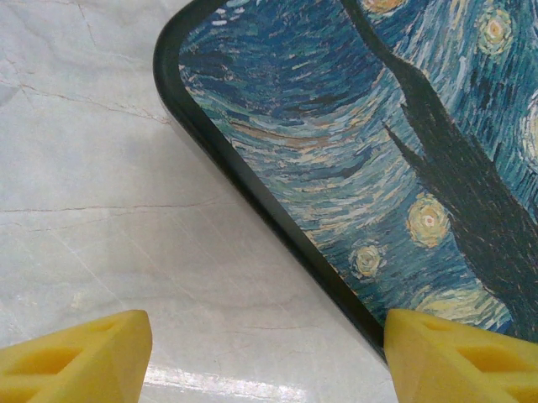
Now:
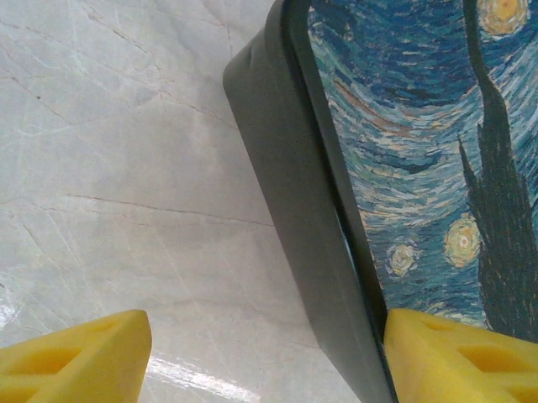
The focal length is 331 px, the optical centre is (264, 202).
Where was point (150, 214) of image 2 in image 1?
[46, 217]
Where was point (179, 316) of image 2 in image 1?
hidden
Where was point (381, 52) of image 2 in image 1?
moved
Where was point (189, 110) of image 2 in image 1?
[59, 101]
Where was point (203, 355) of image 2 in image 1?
hidden
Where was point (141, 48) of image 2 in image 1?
out of view
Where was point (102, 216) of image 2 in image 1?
out of view
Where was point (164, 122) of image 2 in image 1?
[34, 119]
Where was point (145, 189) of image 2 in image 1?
[33, 192]
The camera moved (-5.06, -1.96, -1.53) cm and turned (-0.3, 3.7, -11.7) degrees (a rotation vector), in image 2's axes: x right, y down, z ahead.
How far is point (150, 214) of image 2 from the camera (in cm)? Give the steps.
Same point in image 1: (46, 217)
Lens distortion: small
Corrected for the turn = (46, 217) rotated by (0.3, -3.7, 11.7) degrees = (16, 167)
Parallax in x = 16 - 150 = -134 px
Pixels from centre = 16 - 264 = -248 px
Depth = (focal length * move right - pixels from centre * move ahead) / parallax = (331 * (-5.06) - (-248) * (-1.53)) / (-134) = (-1674.86 - 379.44) / (-134) = -2054.3 / (-134) = 15.3 cm
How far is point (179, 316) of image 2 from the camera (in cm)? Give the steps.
Same point in image 1: hidden, so can't triangulate
Estimated depth ~ 16.4 cm
